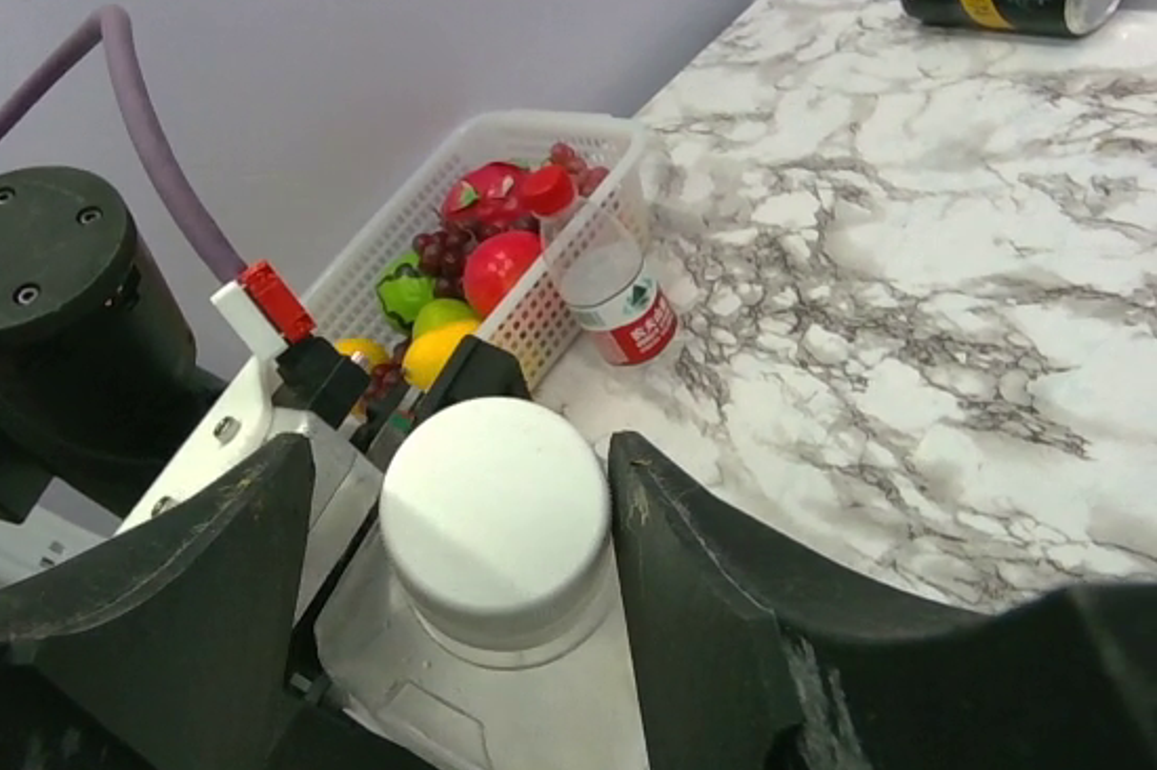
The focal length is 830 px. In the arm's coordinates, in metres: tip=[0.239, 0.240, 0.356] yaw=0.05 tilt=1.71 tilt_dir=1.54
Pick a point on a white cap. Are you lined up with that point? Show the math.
White cap: at (497, 512)
Where the gripper would land if lowered straight down: (457, 452)
Offset right in the picture: about 0.007 m
Offset up in the picture: about -0.015 m
Picture right, in the arm's axes = (cos(yaw), sin(yaw)) = (cos(0.05), sin(0.05)) = (0.999, 0.050)
Picture up, in the arm's axes = (-sin(yaw), cos(yaw)) = (-0.050, 0.999)
Move = offset right * picture right + offset up * picture up = 0.007 * (0.999, 0.050) + (-0.015) * (-0.050, 0.999) = (0.008, -0.015) m
Target = tip + move = (0.239, 0.240) + (0.008, -0.015) = (0.247, 0.225) m
Length of the move = sqrt(0.008^2 + (-0.015)^2) = 0.017 m
Lined up (within 0.02 m)? 0.017 < 0.02, so yes
